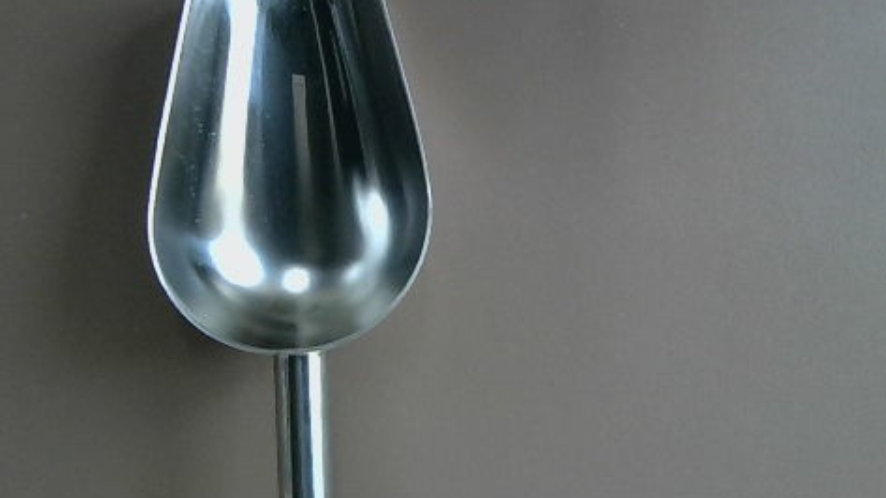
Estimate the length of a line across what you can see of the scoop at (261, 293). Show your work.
Physical span ~ 7.7 cm
Edge pixels: (160, 278), (388, 312)
Apparent span = sqrt((388 - 160)**2 + (312 - 278)**2) = 231 px
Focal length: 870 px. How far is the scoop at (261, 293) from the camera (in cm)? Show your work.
Distance = focal length * physical span / apparent span = 870 * 7.7 / 231 = 29.0 cm
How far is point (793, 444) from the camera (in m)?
0.341
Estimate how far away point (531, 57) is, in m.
0.336
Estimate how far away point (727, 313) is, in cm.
34.0
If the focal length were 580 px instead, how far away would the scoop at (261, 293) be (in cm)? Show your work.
Distance = focal length * physical span / apparent span = 580 * 7.7 / 231 = 19.3 cm
